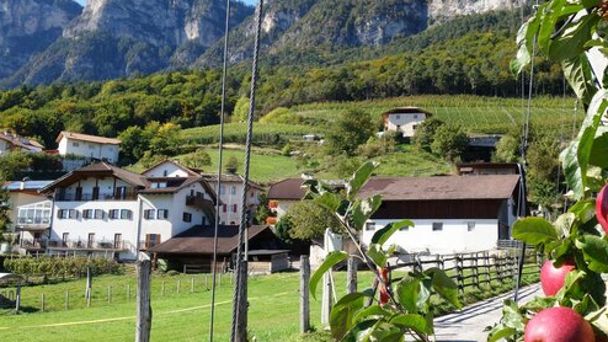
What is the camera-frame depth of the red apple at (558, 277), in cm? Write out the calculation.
Edges: (549, 259), (549, 296)
True size across the view ≈ 6.4 cm
Size in the image = 296 - 259 = 37 px
Focal length ≈ 590 px
Depth = focal length * true size / size in the image = 590 * 6.4 / 37 = 102.1 cm
